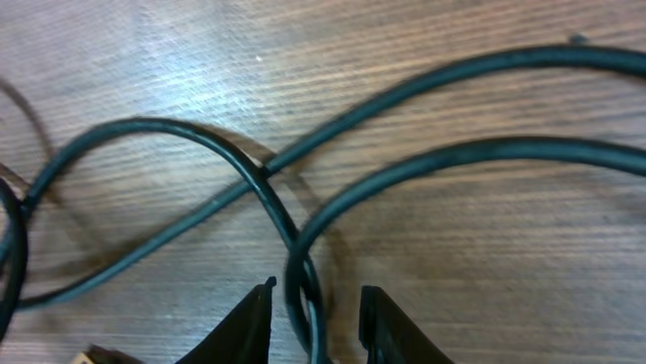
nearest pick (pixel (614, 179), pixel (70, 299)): pixel (614, 179)
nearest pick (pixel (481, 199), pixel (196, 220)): pixel (481, 199)
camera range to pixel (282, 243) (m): 0.120
